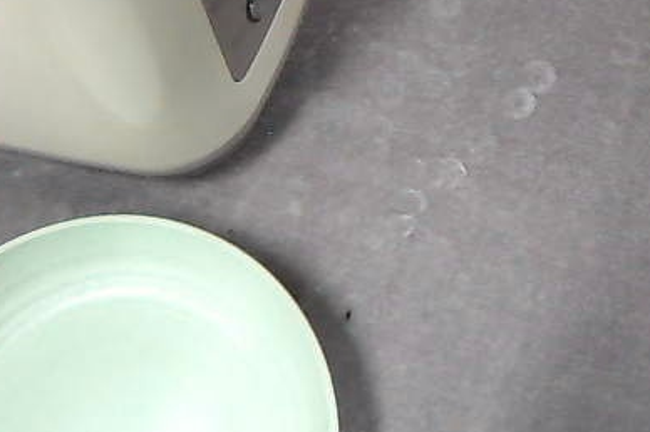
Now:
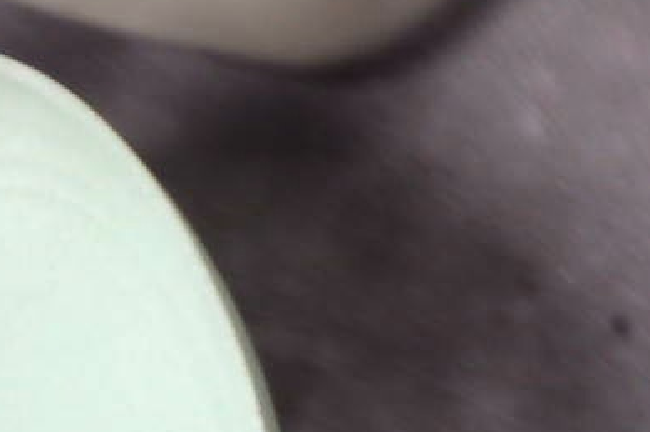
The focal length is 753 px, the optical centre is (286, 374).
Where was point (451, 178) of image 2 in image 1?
[249, 237]
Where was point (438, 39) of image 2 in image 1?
[237, 159]
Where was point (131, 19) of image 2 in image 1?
[41, 140]
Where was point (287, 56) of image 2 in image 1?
[145, 163]
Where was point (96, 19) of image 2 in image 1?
[14, 140]
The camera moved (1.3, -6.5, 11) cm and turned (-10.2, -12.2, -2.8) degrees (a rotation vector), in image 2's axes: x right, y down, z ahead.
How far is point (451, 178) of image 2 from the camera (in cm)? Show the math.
Match in image 1: (249, 237)
Lens distortion: small
With the camera's turn undone = (249, 237) rotated by (10.2, 12.2, 2.8) degrees = (424, 91)
Parallax in y = 91 - 178 = -87 px
Pixels from centre = 91 - 374 = -283 px
Depth = (focal length · move down - pixels from centre · move ahead) / parallax = (753 · (-6.5) - (-283) · 11) / (-87) = (-4894.5 - (-3113)) / (-87) = -1781.5 / (-87) = 20.5 cm
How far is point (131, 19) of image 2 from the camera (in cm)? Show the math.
Match in image 1: (41, 140)
Lens distortion: small
With the camera's turn undone = (41, 140) rotated by (10.2, 12.2, 2.8) degrees = (213, -11)
Parallax in x = 213 - 131 = 82 px
Pixels from centre = 213 - 286 = -73 px
Depth = (focal length · move right - pixels from centre · move ahead) / parallax = (753 · 1.3 - (-73) · 11) / 82 = (978.9 - (-803)) / 82 = 1781.9 / 82 = 21.7 cm
